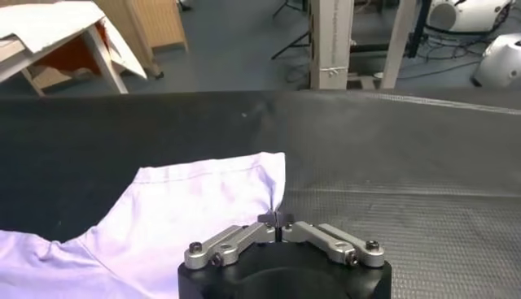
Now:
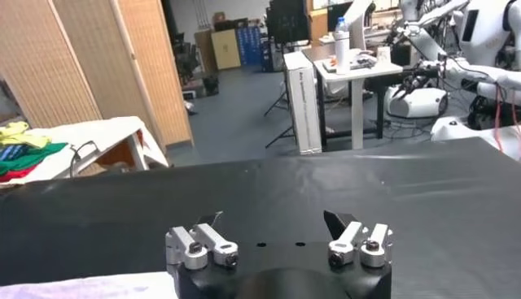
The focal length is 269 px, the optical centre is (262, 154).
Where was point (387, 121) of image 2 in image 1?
[423, 35]
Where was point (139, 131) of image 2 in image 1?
[99, 25]
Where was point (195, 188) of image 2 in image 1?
[148, 143]
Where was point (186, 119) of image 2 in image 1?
[176, 14]
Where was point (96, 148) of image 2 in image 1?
[24, 47]
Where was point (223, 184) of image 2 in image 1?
[199, 140]
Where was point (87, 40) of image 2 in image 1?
out of view
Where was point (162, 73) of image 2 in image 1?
out of view
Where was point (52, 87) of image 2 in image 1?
out of view
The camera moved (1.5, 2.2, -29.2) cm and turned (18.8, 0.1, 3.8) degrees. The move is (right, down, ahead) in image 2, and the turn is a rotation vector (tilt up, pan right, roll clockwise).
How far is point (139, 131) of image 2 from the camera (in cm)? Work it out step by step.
Match in image 1: (99, 25)
Lens distortion: small
With the camera's turn undone = (99, 25) rotated by (-18.8, -0.1, -3.8) degrees = (108, 131)
Disparity in x = 108 - 139 = -31 px
Pixels from centre = 108 - 262 = -154 px
Depth = (focal length * move right - pixels from centre * move ahead) / disparity = (269 * 1.5 - (-154) * (-29.2)) / (-31) = (403.5 - 4496.8) / (-31) = -4093.3 / (-31) = 132.0 cm
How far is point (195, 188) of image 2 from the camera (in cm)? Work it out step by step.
Match in image 1: (148, 143)
Lens distortion: small
With the camera's turn undone = (148, 143) rotated by (-18.8, -0.1, -3.8) degrees = (145, 242)
Disparity in y = 242 - 188 = 54 px
Pixels from centre = 242 - 154 = 88 px
Depth = (focal length * move down - pixels from centre * move ahead) / disparity = (269 * 2.2 - 88 * (-29.2)) / 54 = (591.8 - (-2569.6)) / 54 = 3161.4 / 54 = 58.5 cm
